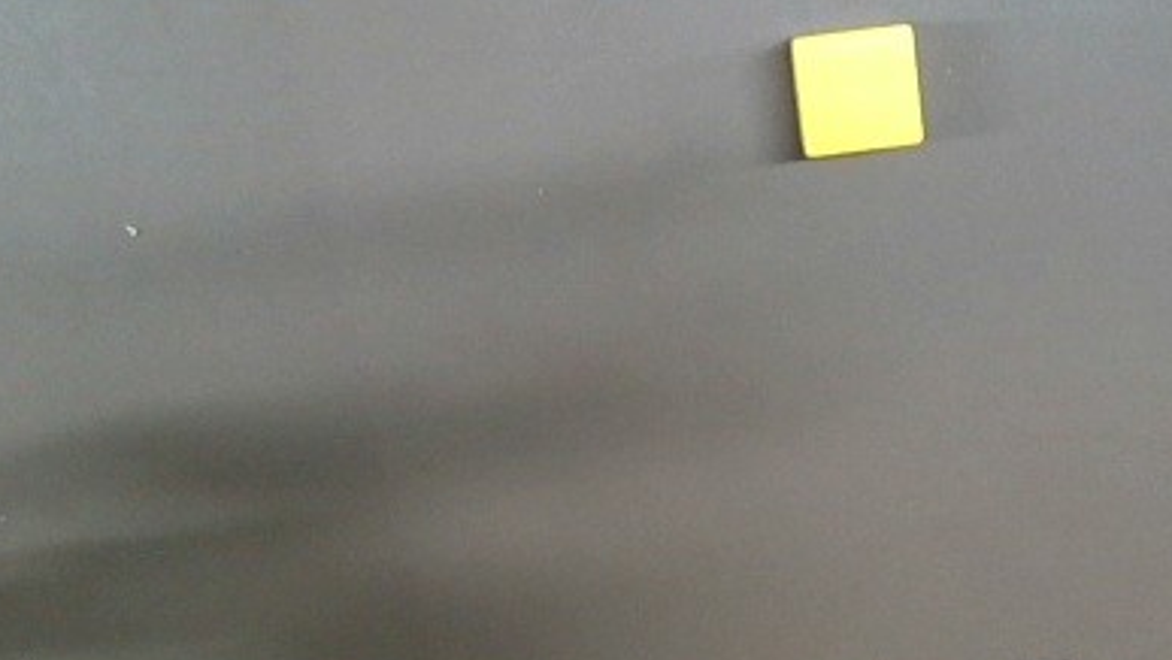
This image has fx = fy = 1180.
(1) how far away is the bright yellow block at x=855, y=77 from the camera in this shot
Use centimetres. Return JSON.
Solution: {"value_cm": 51.6}
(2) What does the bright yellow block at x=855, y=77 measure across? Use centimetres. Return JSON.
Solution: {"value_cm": 5.3}
